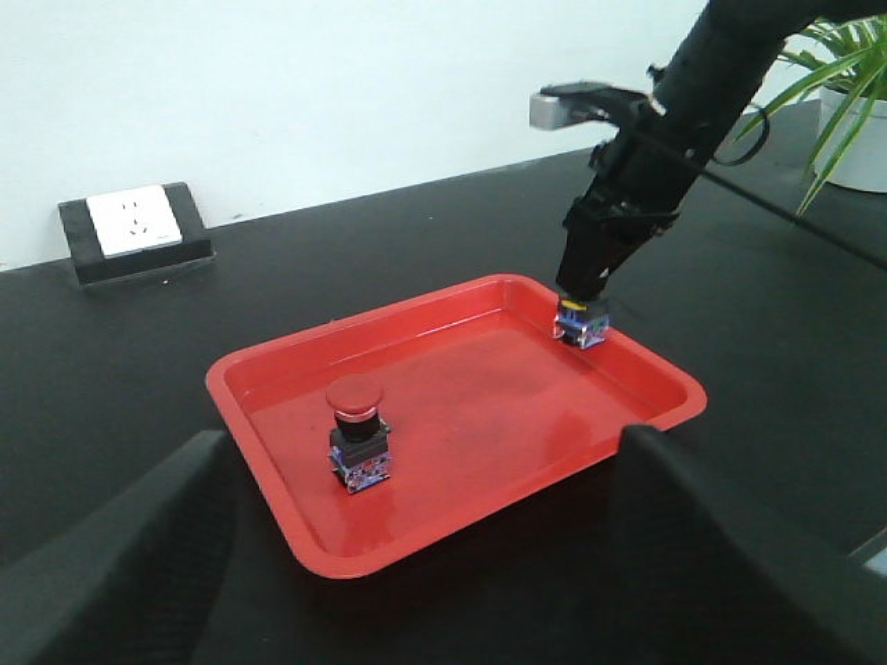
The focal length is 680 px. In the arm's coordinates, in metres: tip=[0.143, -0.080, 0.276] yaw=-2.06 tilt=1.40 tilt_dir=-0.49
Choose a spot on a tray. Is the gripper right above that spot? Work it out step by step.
Tray: at (496, 409)
Going straight down, the gripper lands: below the image
Error right in the image ≈ 0.059 m
Error up in the image ≈ 0.340 m
Image right, in the arm's axes = (cos(yaw), sin(yaw)) = (cos(-2.06), sin(-2.06)) = (-0.470, -0.883)
Image up, in the arm's axes = (-sin(yaw), cos(yaw)) = (0.883, -0.470)
Move = error right × image right + error up × image up = 0.059 × (-0.470, -0.883) + 0.340 × (0.883, -0.470) = (0.272, -0.212) m
New position = tip + move = (0.143, -0.080) + (0.272, -0.212) = (0.415, -0.292) m
Length of the move = √(0.272² + (-0.212)²) = 0.345 m
Lined up (within 0.02 m)? 0.345 ≥ 0.02, so no
